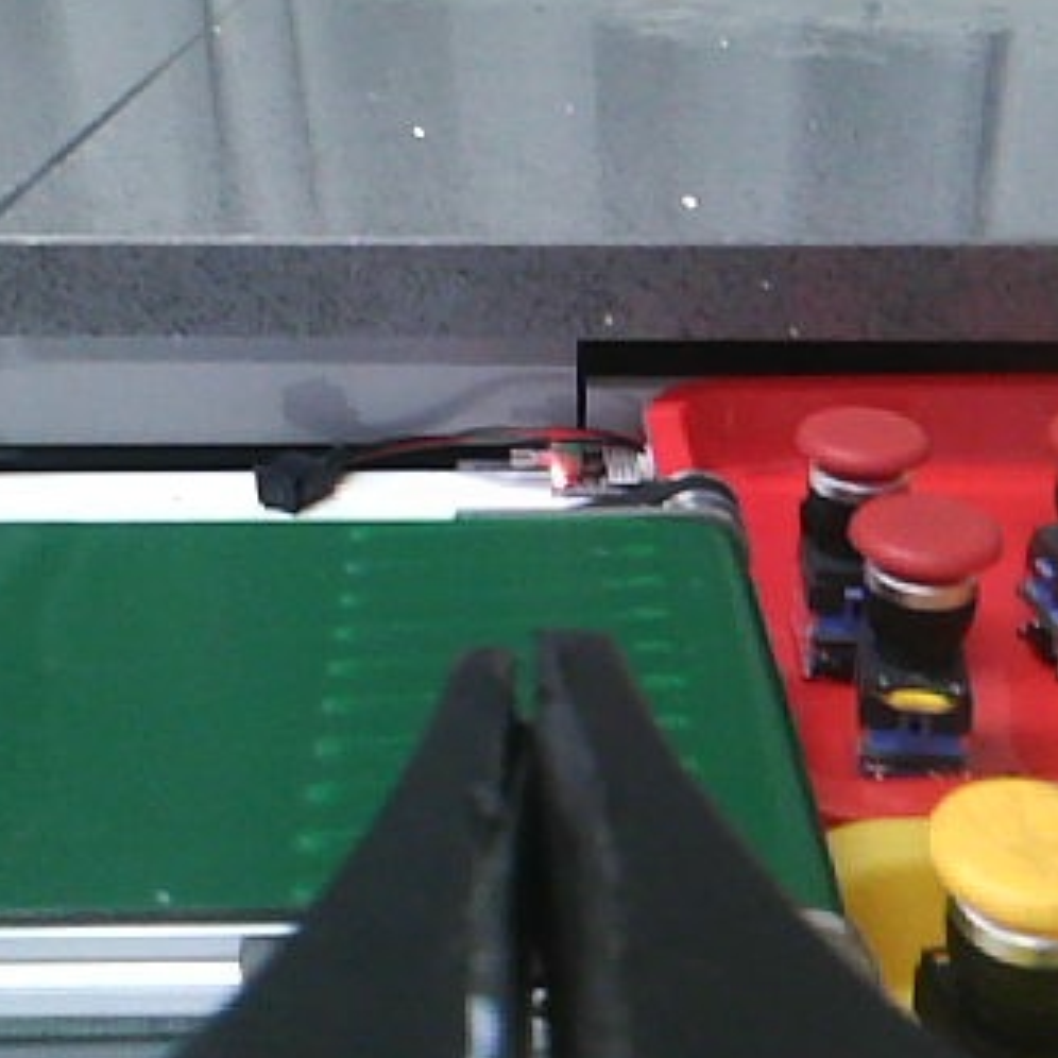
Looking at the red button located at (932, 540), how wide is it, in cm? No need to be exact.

I'd put it at 4cm.

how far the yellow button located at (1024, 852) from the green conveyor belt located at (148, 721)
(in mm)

Best guess: 182mm.

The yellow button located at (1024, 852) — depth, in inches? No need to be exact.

11in, roughly.

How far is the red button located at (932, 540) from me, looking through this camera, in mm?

It's 399mm away.

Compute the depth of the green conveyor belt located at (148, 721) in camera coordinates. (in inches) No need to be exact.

Approximately 13in.

